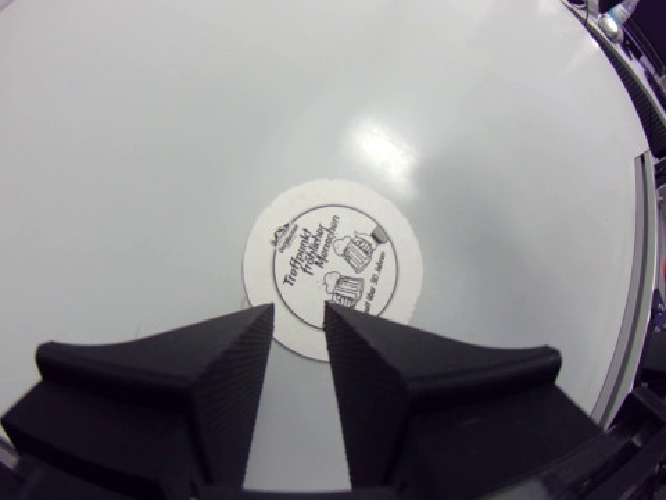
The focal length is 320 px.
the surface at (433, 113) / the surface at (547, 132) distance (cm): 15.1
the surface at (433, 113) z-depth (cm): 21.5
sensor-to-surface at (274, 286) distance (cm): 16.2
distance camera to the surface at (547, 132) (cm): 25.2
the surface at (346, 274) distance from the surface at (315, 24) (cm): 20.5
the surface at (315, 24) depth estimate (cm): 21.4
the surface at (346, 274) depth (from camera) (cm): 17.2
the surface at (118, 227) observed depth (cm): 14.7
